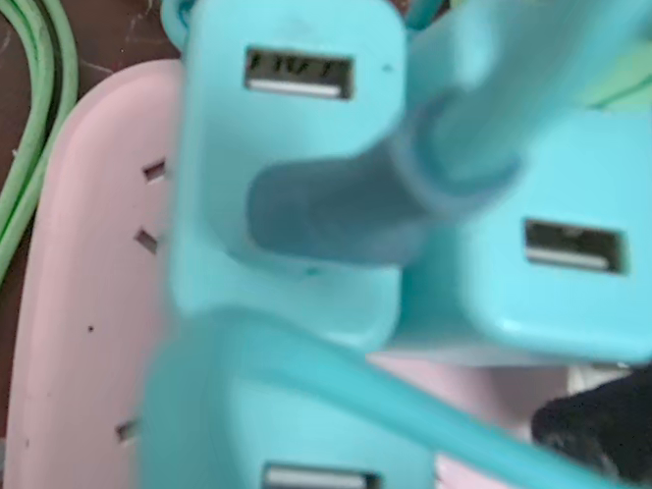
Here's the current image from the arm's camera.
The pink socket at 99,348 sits 10.1 centimetres from the camera.
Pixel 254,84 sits 7.5 centimetres from the camera.
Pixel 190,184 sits 7.2 centimetres from the camera.
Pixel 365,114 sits 7.8 centimetres from the camera.
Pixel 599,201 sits 8.6 centimetres from the camera.
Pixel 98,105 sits 10.4 centimetres from the camera.
